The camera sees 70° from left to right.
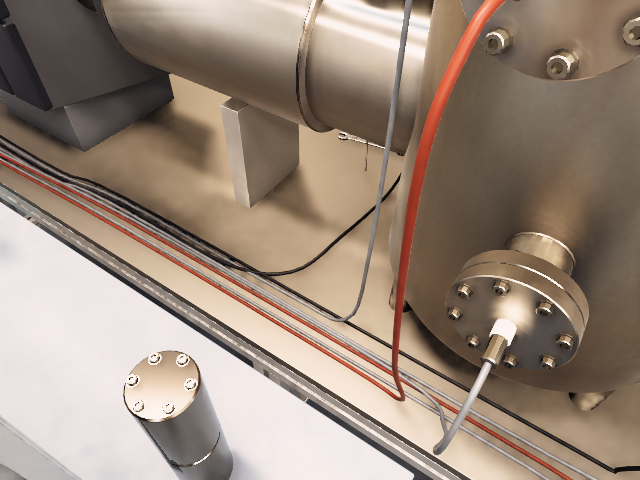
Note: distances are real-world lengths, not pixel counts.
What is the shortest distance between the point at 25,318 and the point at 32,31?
70.2cm

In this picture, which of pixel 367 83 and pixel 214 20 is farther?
pixel 214 20

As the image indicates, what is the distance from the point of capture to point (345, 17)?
567mm

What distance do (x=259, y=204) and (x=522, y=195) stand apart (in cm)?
62.7

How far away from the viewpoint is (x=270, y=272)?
836mm

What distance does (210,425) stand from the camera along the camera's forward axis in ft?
0.863

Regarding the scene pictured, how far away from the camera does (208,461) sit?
283 mm

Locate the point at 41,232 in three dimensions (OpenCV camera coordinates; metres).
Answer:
(-0.297, -0.008, 0.489)

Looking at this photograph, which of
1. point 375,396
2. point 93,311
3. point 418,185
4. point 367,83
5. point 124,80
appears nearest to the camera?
point 418,185

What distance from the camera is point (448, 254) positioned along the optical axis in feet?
1.794

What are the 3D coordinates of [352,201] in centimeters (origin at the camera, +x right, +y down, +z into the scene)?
(6.9, -8.2, 97.7)

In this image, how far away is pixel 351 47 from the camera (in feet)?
1.861

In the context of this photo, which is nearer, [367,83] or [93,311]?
[93,311]

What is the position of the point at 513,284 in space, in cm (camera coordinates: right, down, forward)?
(15.6, 3.6, 37.0)

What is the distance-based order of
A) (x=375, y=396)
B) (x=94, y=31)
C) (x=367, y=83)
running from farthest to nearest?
(x=94, y=31) > (x=375, y=396) > (x=367, y=83)

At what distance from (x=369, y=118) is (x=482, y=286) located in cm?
30.2

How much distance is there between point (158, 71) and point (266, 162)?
0.377m

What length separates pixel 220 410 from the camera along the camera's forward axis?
0.364m

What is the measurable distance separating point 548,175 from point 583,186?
0.093ft

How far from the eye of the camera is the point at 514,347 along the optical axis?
41.6 centimetres

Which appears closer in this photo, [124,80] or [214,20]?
[214,20]

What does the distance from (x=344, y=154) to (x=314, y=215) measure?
21.8 centimetres

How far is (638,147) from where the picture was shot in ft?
1.121
